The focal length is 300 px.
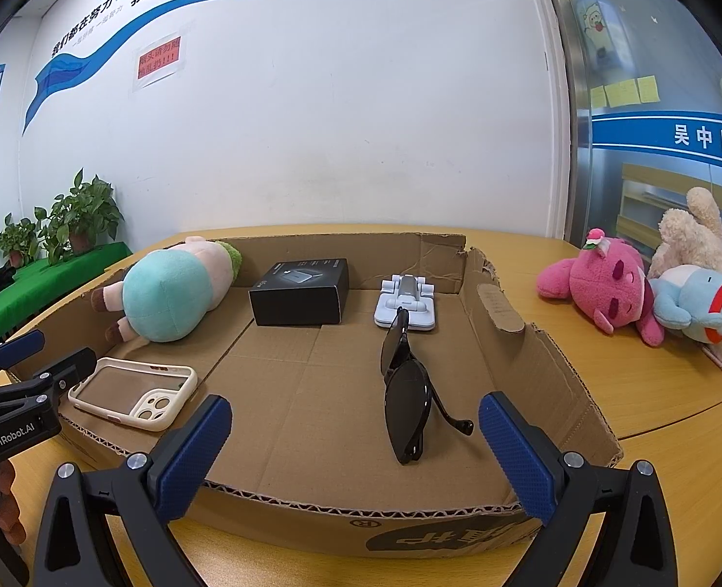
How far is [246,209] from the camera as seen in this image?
92.8 cm

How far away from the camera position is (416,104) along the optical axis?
29.58 inches

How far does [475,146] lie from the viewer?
78.4cm

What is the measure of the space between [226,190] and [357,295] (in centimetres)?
76.8

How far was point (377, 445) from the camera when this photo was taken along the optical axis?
7.20 inches

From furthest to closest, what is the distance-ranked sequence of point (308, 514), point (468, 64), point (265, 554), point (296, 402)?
point (468, 64)
point (296, 402)
point (265, 554)
point (308, 514)

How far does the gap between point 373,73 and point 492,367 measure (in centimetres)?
86.9

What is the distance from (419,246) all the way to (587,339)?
0.261 metres

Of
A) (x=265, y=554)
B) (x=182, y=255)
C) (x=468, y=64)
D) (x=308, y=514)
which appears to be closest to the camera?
(x=308, y=514)

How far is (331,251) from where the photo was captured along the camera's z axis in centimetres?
40.8

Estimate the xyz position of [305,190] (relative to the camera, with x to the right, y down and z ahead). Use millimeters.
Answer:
(-172, -324, 890)

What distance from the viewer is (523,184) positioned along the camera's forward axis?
81.1 cm

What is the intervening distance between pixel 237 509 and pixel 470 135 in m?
0.966

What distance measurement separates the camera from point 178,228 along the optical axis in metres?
0.972

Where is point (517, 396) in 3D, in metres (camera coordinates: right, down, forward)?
(0.115, 0.074, 0.188)

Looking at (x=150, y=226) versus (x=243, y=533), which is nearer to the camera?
(x=243, y=533)

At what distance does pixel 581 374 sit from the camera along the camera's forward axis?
0.792 ft

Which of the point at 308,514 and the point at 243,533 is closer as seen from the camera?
the point at 308,514

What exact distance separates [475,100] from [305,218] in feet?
2.171

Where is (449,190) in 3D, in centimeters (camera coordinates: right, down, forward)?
(27.0, -31.7, 85.1)

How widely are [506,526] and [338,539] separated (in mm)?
73

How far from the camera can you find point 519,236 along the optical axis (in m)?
0.828

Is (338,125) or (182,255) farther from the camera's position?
(338,125)
